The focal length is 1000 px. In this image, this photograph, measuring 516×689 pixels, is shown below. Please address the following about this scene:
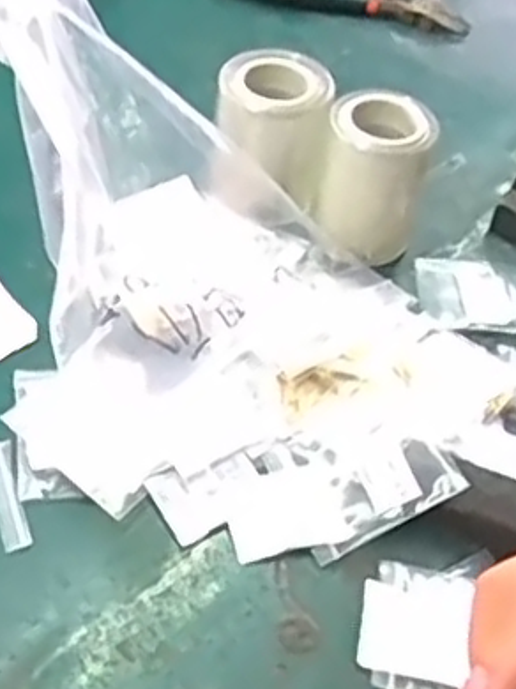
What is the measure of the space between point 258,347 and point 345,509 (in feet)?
0.266

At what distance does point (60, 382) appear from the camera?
39.4cm

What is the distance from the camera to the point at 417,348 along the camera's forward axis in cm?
42.8

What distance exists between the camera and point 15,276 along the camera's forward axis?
0.432 m

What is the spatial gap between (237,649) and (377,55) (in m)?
0.366

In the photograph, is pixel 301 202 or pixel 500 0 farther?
pixel 500 0

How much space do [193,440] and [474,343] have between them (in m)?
0.135

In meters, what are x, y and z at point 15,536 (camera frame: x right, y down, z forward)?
(-0.086, 0.068, 0.351)

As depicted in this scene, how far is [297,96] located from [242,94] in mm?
30

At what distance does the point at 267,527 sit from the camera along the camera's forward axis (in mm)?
364

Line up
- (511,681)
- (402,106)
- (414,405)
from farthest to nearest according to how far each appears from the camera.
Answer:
(402,106)
(414,405)
(511,681)

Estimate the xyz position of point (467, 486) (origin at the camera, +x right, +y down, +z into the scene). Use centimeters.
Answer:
(7.5, 5.1, 36.5)

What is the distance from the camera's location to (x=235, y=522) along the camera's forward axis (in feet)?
1.199

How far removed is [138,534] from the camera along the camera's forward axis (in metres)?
0.358

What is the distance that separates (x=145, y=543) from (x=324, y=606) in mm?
66

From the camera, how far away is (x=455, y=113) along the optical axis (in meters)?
0.545

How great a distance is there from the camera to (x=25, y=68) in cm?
36.4

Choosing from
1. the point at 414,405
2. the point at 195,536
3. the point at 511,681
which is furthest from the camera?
the point at 414,405

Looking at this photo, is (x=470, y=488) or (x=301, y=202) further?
(x=301, y=202)

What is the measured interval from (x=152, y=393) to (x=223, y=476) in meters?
0.048

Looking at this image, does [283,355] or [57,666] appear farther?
[283,355]

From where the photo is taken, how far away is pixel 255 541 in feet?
1.185

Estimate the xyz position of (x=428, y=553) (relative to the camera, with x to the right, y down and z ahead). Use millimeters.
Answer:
(61, 75, 366)
